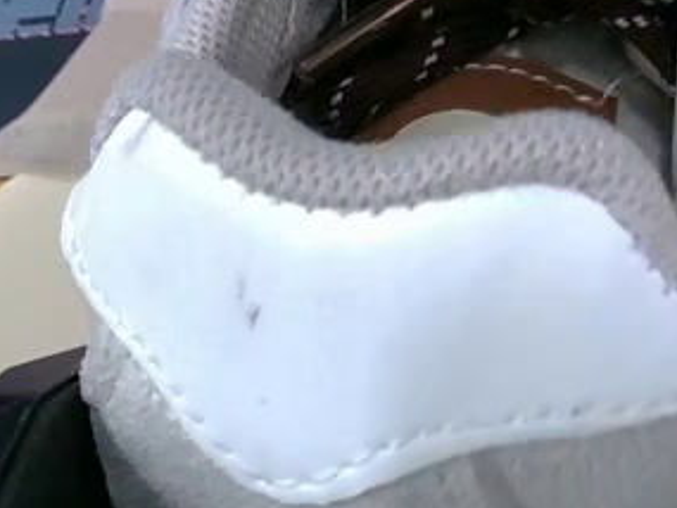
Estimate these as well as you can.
Q: How far off is the surface at 288,271 from whoever took this picture? Tell me briefly.
A: It's about 2.5 inches away.
Q: Depth reading at the surface at 300,162? Tell me briefly.
A: About 2.5 inches from the camera.
Q: How far does the cream sneaker @ 447,276 lie from the point of view of this shot? Tell me briefly.
A: Its depth is about 2.4 inches.
Q: hey which is further back, the surface at 390,27 or the surface at 10,8
Tell me briefly.
A: The surface at 10,8 is the more distant one.
Q: Estimate the camera's range to the surface at 526,67. Tell me briefly.
A: 3.7 inches or so.
Q: Tell me how far it is between the cream sneaker @ 447,276 and the surface at 526,67. Tell me briefly.
A: Around 1.6 inches.
Q: Camera-to-surface at 58,437 range? Tell me briefly.
A: It's about 3.0 inches away.
